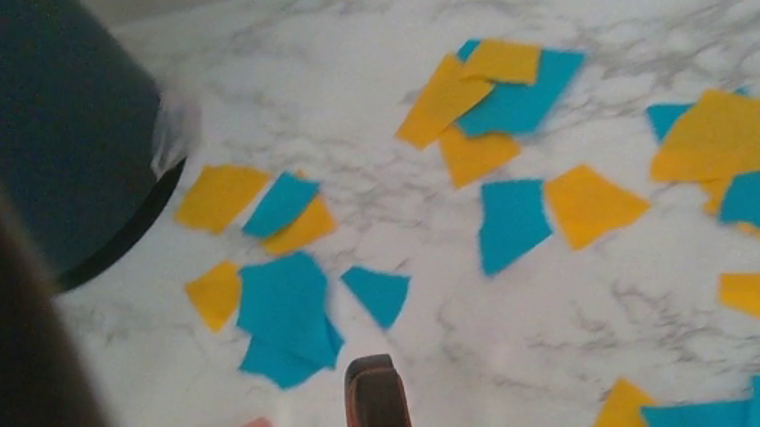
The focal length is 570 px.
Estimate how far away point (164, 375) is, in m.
0.38
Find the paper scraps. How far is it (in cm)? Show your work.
Position in the image: (513, 220)
Opposite edges: (481, 229), (549, 224)
Span in the image = sqrt((549 - 481)^2 + (229 - 224)^2) = 68 px
Physical span ≈ 4.2 cm
Distance = focal length * physical span / span in the image = 570 * 4.2 / 68 = 35.2 cm
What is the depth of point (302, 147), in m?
0.44
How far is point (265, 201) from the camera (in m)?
0.42
